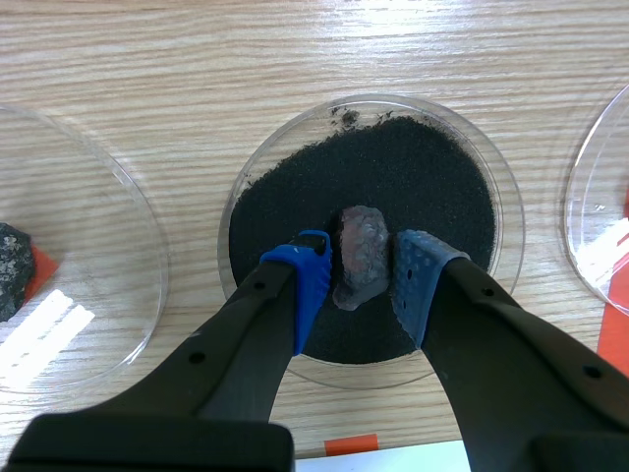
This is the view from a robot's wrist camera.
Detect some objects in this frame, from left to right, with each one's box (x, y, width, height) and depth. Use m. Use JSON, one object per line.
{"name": "clear petri dish", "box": [0, 105, 167, 296], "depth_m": 0.129}
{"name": "black rock", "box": [0, 223, 35, 99], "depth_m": 0.109}
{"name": "clear petri dish", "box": [218, 94, 307, 295], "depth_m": 0.119}
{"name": "black powder", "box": [229, 117, 266, 247], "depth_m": 0.122}
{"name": "red tape", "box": [324, 434, 55, 22], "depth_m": 0.153}
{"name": "clear petri dish", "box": [564, 86, 65, 228], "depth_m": 0.132}

